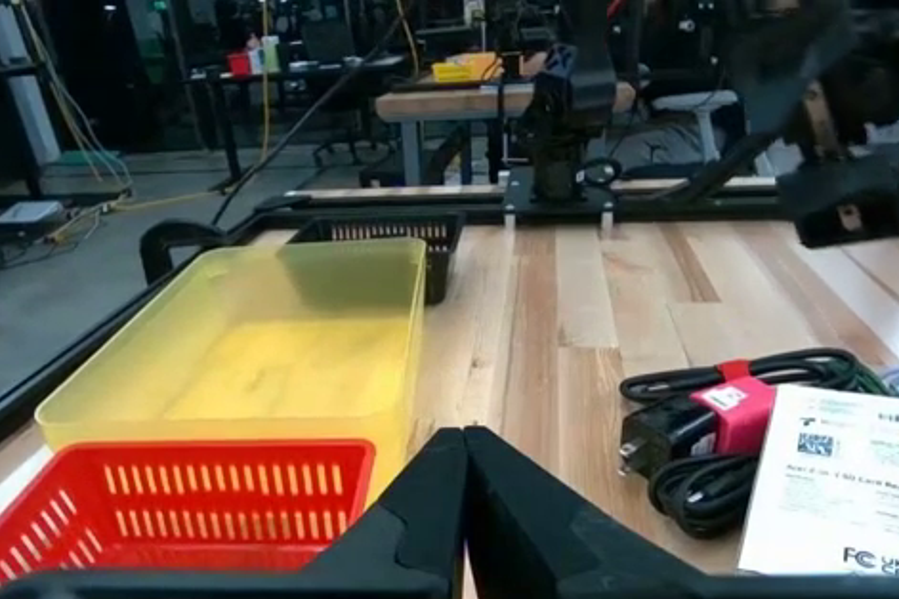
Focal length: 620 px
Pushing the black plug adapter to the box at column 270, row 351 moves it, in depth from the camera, farther
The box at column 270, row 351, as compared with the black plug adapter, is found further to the left in the image.
